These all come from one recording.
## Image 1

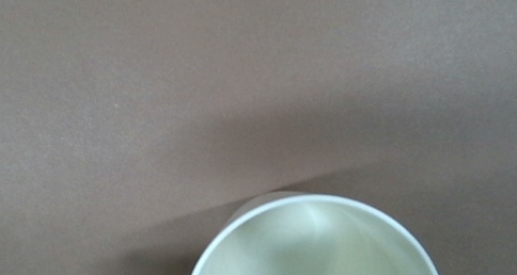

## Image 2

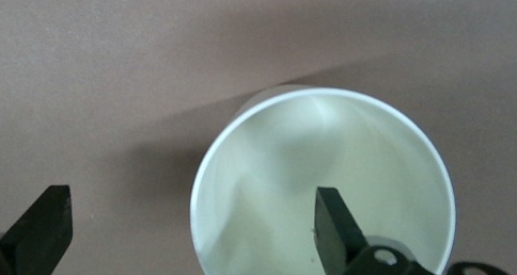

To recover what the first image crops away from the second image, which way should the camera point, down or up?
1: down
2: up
1: down

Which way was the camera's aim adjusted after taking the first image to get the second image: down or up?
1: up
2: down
2: down

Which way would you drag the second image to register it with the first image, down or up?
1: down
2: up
1: down

